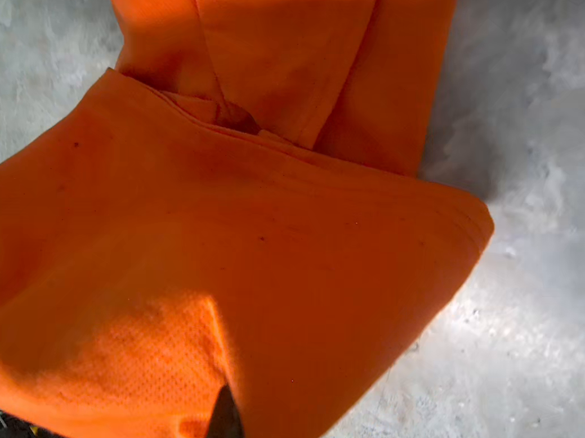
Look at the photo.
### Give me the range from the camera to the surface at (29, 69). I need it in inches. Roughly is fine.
12 in.

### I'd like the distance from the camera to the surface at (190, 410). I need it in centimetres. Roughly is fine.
10 cm.

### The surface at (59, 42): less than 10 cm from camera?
No.

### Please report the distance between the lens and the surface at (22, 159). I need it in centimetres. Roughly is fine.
19 cm.

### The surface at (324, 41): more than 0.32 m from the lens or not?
No.

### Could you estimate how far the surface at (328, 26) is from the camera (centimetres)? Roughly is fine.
16 cm.

